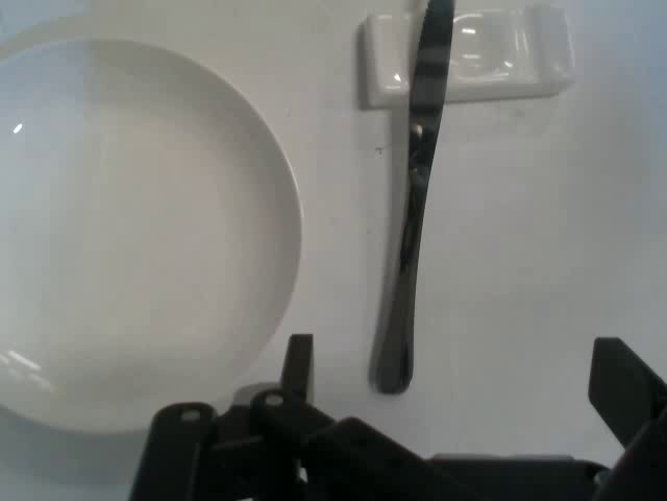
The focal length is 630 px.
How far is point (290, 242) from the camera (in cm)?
29.4
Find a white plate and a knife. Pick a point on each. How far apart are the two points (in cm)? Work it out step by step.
White plate: pixel (126, 231), depth ≈ 30.0 cm
Knife: pixel (409, 262), depth ≈ 30.7 cm
Difference in the image plane ≈ 13.6 cm
Depth difference = 30.7 − 30.0 = 0.7 cm
Total distance = √(difference in the image plane² + depth difference²) = √(13.6² + 0.7²) = 13.6 cm
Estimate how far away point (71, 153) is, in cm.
29.6
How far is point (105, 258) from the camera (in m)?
0.30
